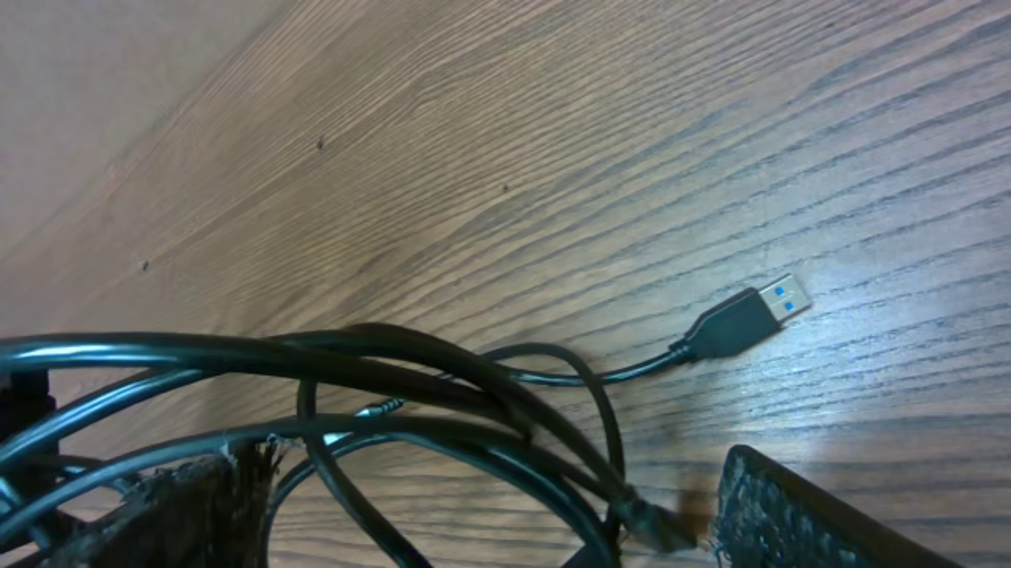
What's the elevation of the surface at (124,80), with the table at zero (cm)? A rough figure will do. 4
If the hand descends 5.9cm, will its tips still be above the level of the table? yep
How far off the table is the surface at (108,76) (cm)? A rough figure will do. 5
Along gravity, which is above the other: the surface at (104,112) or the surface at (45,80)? surface at (45,80)
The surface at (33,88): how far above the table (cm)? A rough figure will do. 9
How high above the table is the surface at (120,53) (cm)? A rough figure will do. 6
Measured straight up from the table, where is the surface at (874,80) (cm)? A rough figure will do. 0
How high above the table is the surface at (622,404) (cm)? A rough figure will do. 0
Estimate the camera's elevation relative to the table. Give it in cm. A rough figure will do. 20
